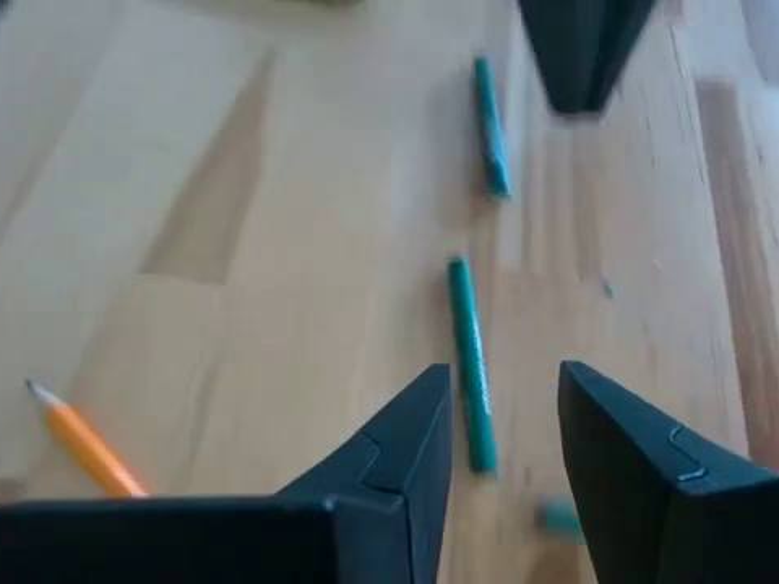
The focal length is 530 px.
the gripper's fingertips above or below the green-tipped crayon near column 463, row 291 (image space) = below
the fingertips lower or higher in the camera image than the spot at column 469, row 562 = higher
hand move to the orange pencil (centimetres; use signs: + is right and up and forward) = (-12.6, -3.4, 3.5)
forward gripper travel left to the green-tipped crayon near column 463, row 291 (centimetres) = 7.5
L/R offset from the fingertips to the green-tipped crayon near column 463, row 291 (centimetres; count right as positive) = -0.8
